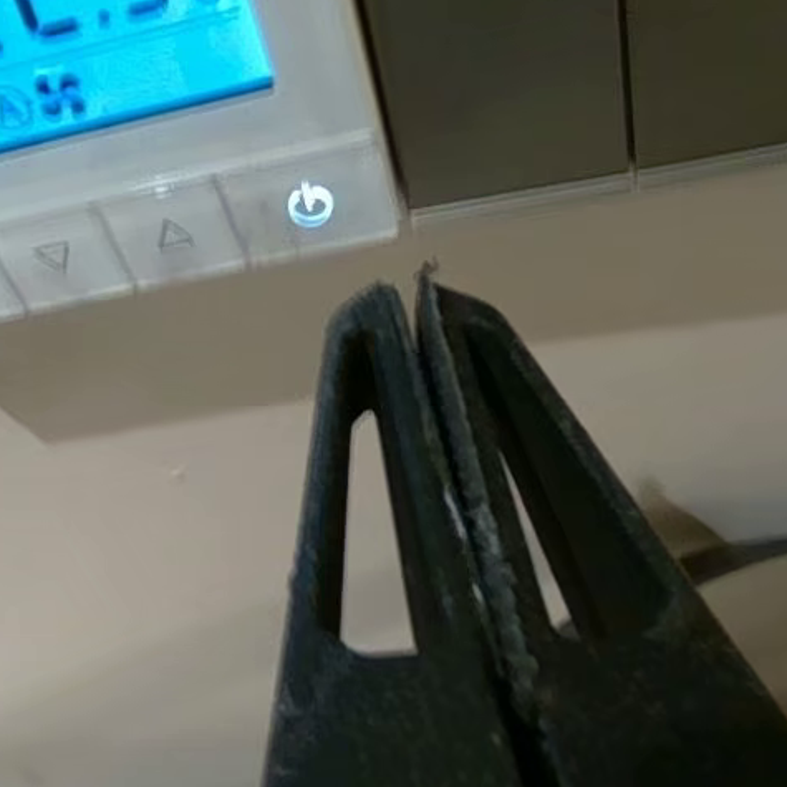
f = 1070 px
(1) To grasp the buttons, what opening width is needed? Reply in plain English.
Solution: Just about 1.5 cm.
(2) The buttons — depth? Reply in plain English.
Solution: Approximately 14.0 cm.
